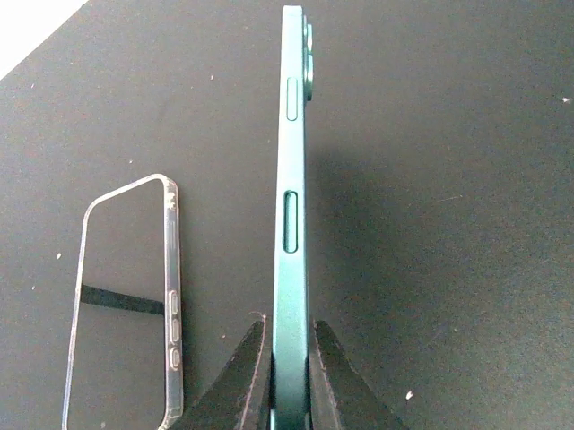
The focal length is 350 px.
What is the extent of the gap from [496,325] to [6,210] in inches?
15.07

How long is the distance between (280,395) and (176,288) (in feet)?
0.462

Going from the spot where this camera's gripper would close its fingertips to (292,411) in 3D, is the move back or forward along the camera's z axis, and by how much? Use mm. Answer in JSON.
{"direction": "back", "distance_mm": 25}

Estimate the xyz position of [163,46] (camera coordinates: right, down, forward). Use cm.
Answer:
(-10.4, -14.3, 29.1)

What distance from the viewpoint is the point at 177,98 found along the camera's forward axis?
0.260m

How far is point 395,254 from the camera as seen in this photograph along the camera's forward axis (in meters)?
0.158

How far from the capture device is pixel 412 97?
0.587 feet

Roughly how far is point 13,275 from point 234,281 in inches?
8.30

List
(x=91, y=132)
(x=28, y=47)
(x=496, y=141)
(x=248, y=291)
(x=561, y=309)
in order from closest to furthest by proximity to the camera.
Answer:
(x=561, y=309) < (x=496, y=141) < (x=248, y=291) < (x=91, y=132) < (x=28, y=47)

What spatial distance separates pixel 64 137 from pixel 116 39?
0.105 meters

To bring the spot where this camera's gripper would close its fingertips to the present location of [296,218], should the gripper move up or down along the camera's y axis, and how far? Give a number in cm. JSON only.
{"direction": "up", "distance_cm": 3.3}

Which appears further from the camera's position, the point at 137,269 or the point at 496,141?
the point at 137,269

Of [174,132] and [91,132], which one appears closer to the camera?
[174,132]

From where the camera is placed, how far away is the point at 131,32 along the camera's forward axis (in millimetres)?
321

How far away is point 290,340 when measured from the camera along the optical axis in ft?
0.250

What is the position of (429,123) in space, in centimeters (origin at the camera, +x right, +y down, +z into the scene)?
(6.9, -4.6, 17.1)

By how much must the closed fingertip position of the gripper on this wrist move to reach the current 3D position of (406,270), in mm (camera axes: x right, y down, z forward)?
(51, -10, 58)

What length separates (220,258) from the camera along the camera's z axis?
198 mm

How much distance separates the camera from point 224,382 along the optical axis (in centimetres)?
6.1

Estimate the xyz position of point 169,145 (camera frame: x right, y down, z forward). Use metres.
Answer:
(-0.083, -0.051, 0.247)

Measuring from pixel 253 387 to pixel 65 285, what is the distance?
0.242 metres

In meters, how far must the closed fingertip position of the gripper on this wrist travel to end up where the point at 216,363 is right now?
0.099

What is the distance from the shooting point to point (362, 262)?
6.41 inches

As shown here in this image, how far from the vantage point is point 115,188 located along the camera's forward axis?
10.18 inches

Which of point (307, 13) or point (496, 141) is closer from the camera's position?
point (496, 141)

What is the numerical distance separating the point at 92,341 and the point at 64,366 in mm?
35

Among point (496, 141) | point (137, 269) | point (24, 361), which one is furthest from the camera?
point (24, 361)
